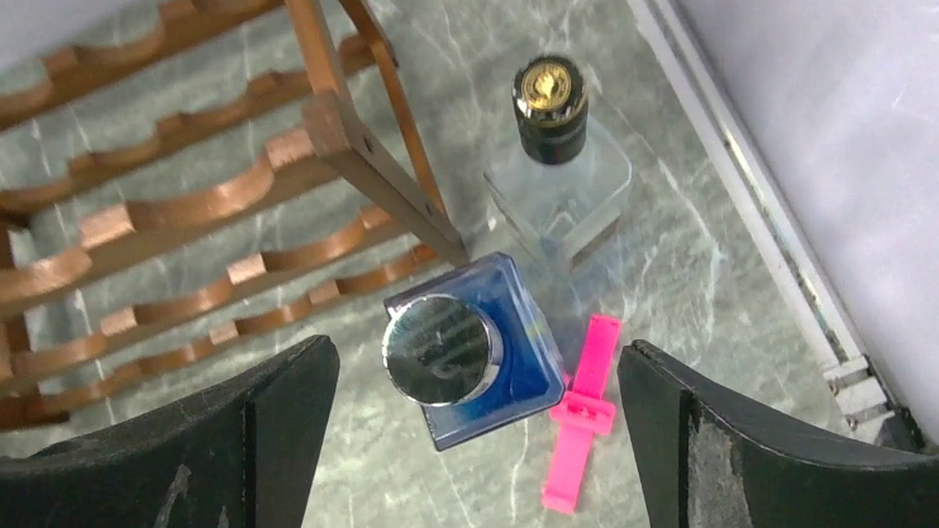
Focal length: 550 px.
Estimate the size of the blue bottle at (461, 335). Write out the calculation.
Physical span ~ 6.0 cm
Edges: (437, 278), (500, 426)
Span in the image = sqrt((500 - 437)**2 + (426 - 278)**2) = 161 px
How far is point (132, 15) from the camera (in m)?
0.578
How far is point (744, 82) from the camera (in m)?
0.482
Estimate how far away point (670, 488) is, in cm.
10.6
